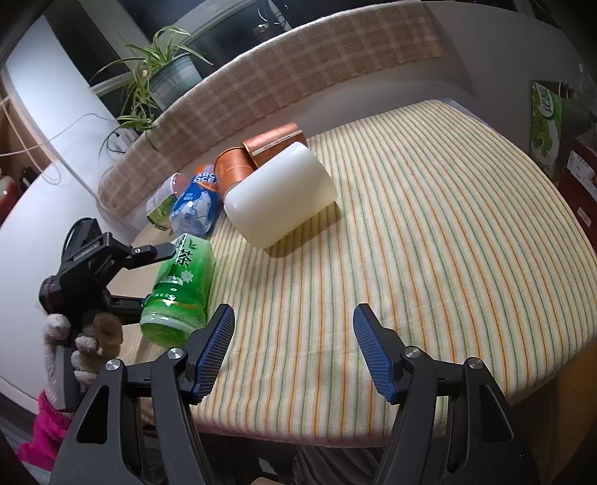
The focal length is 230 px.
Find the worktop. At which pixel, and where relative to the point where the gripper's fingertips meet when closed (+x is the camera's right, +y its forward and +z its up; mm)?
(466,239), offset (132, 11, 43)

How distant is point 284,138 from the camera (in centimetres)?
29.6

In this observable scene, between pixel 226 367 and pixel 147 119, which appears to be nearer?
pixel 226 367

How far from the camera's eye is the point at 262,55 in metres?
0.282

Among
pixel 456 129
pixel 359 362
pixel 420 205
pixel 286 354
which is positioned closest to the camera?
pixel 359 362

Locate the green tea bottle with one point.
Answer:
(179, 291)

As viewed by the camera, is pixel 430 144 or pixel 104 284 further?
pixel 430 144

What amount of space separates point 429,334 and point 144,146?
0.579 metres

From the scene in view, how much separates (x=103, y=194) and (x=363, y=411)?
0.756m

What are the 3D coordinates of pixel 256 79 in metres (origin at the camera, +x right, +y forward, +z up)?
(-0.064, 0.316, 0.292)

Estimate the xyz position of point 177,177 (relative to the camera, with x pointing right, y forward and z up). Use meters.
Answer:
(-0.203, 0.352, 0.123)

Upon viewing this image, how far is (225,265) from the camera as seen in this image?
0.260 metres

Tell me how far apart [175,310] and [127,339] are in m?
0.209

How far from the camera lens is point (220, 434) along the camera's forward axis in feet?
0.506

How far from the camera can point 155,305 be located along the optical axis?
0.174 metres

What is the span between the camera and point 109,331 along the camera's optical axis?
0.167 m

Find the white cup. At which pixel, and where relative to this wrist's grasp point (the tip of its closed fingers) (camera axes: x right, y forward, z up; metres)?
(280, 198), offset (-0.013, 0.065, 0.079)

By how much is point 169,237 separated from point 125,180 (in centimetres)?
25.8

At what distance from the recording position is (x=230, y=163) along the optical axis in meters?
0.290

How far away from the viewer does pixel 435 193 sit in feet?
0.587
